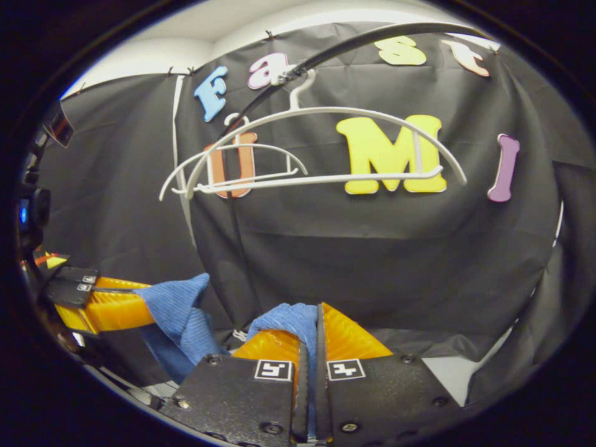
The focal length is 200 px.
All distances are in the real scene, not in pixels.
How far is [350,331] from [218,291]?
114.3cm

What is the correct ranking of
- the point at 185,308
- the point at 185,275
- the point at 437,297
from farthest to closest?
the point at 185,275
the point at 437,297
the point at 185,308

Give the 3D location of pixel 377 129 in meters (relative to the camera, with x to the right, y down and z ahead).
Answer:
(0.250, -0.348, 0.544)

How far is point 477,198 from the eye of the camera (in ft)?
1.546

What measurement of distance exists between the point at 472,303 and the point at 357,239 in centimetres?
66.7

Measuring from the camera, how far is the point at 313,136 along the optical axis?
2.104 feet

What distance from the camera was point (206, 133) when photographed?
0.745 meters

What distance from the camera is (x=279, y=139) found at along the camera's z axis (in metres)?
0.681

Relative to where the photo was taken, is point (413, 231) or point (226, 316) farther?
point (226, 316)

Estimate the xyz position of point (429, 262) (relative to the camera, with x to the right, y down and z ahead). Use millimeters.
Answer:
(485, 162, 609)

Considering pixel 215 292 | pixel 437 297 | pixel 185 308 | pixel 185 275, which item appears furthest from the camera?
pixel 215 292

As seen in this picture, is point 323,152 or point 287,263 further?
point 287,263

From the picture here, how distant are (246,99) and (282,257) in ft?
2.517

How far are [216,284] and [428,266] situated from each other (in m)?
1.061

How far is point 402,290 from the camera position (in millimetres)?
682

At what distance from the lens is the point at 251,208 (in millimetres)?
799

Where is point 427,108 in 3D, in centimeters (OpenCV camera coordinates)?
(40.8, -42.9, 44.1)

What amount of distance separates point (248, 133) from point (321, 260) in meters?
0.634

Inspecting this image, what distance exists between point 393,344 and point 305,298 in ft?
1.738

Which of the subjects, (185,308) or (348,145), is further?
(348,145)

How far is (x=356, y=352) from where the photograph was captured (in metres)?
0.067

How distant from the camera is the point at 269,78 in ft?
1.943

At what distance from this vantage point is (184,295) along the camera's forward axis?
0.167 m
